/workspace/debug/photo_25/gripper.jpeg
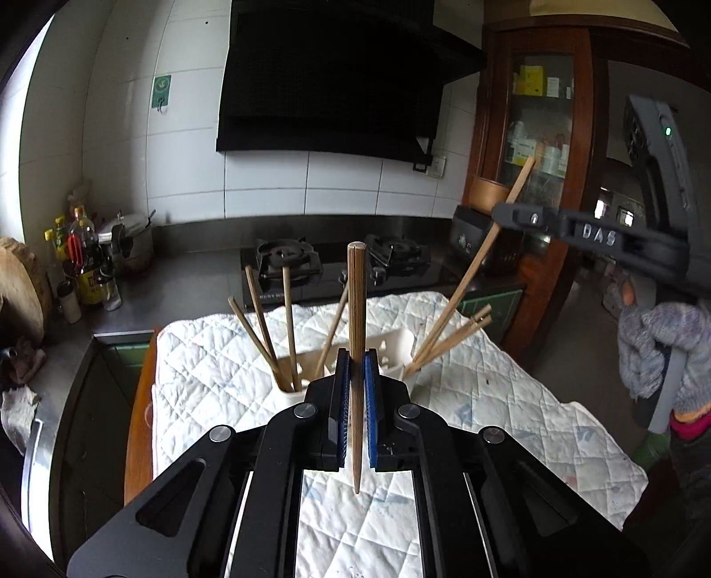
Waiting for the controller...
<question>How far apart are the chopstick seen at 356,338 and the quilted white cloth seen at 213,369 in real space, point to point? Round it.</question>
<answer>43 centimeters</answer>
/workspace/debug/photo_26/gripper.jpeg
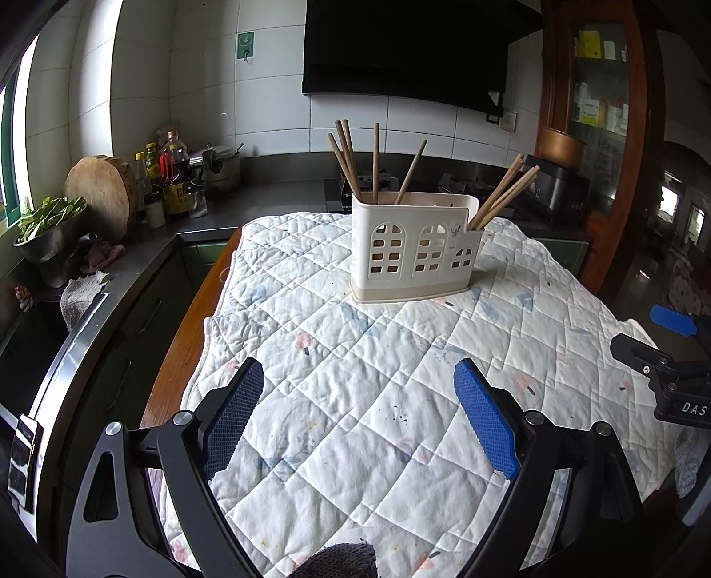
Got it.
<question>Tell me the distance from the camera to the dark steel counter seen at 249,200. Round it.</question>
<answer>86 centimeters</answer>
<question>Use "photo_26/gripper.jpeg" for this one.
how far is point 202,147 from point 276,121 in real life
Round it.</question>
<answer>36 centimeters</answer>
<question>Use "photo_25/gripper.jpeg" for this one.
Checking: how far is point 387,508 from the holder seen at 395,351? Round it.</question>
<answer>23 centimeters</answer>
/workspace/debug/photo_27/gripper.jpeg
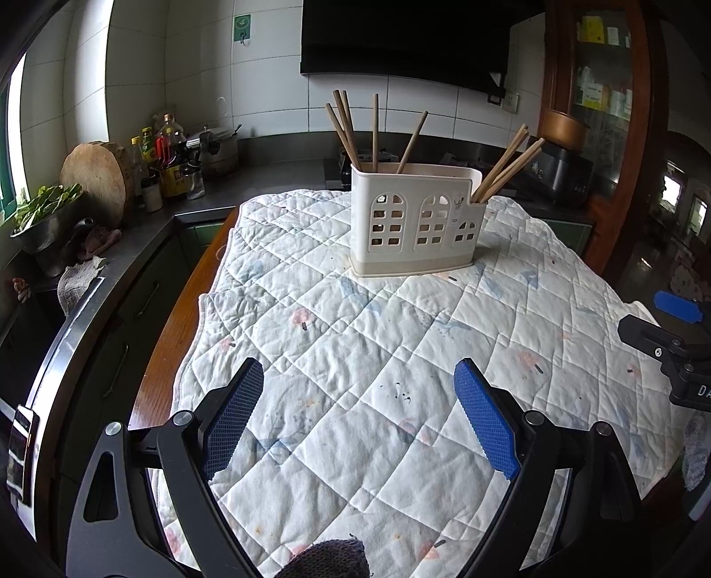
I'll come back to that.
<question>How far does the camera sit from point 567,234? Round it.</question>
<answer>85 centimeters</answer>
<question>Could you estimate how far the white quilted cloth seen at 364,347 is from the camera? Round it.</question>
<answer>28 centimeters</answer>
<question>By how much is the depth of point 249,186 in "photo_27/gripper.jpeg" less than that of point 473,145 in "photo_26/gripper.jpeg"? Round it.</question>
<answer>34 centimeters</answer>
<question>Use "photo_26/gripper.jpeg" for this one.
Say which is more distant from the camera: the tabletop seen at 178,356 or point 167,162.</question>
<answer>point 167,162</answer>
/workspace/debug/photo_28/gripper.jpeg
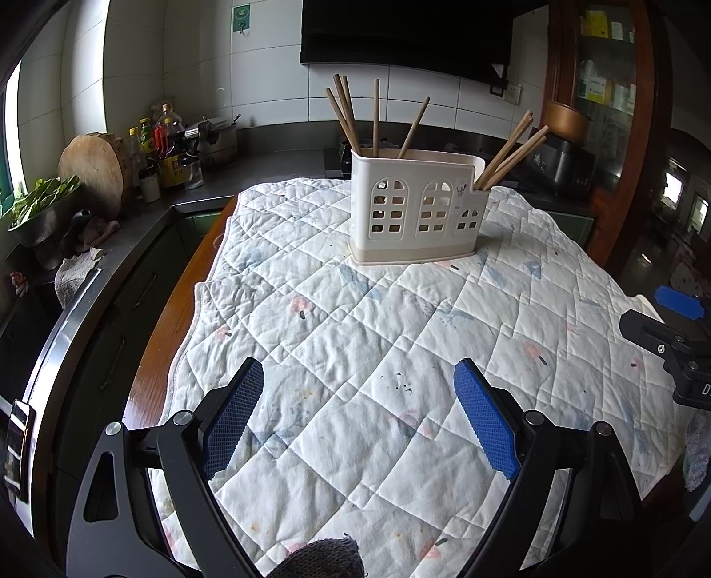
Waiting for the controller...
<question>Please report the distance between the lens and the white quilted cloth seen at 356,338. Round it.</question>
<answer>27 centimeters</answer>
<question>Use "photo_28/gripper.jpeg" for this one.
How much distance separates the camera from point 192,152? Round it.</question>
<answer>66 centimeters</answer>
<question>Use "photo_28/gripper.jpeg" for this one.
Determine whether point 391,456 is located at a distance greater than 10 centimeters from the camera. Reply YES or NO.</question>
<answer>YES</answer>
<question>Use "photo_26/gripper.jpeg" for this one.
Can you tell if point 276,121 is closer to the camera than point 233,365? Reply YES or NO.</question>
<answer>NO</answer>
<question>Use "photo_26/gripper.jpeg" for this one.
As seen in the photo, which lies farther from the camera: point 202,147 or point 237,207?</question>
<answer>point 202,147</answer>
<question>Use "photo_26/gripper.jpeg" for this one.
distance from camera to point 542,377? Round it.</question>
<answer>28 centimeters</answer>
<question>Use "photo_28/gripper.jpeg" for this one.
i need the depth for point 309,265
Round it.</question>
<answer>36 centimeters</answer>
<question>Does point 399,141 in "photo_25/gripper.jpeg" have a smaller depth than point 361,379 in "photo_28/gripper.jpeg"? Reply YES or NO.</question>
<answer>NO</answer>
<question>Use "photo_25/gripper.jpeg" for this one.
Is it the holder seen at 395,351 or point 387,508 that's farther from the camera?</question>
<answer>the holder seen at 395,351</answer>
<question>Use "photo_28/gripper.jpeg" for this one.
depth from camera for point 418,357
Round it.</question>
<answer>26 centimeters</answer>
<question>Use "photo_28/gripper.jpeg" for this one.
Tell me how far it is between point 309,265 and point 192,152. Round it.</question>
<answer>66 centimeters</answer>
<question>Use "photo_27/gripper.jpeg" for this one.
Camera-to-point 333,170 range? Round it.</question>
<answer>90 centimeters</answer>
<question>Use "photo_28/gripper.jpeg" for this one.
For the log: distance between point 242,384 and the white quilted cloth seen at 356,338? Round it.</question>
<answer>19 centimeters</answer>
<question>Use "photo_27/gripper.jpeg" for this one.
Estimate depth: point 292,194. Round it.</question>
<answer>64 centimeters</answer>
